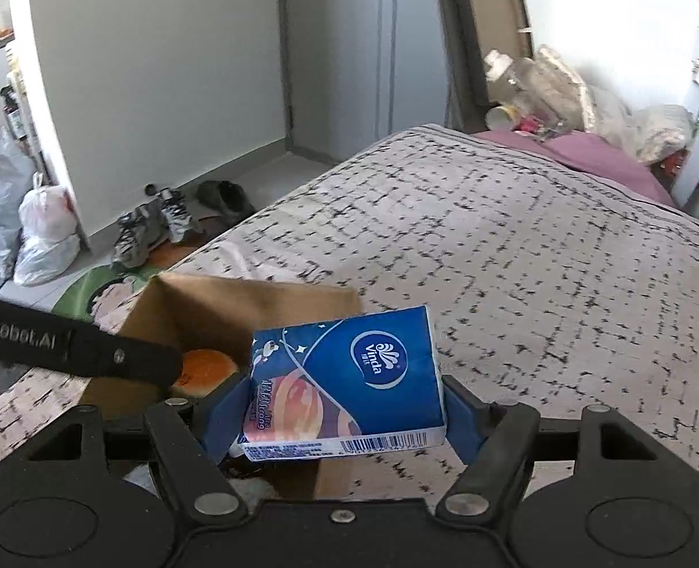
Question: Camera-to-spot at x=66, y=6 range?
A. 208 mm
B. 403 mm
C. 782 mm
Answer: C

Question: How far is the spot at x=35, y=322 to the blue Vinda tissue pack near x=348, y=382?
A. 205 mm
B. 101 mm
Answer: B

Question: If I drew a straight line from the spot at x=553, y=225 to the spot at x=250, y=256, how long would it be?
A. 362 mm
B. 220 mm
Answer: A

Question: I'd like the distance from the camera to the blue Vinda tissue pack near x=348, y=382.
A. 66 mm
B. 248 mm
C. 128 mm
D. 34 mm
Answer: C

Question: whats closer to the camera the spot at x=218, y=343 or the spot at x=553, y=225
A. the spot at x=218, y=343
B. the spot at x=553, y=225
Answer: A

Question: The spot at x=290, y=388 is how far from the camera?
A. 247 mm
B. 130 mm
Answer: B

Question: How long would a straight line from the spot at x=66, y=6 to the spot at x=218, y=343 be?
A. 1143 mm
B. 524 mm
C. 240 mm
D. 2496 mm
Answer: A

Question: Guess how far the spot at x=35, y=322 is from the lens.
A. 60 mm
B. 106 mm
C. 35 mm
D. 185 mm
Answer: B

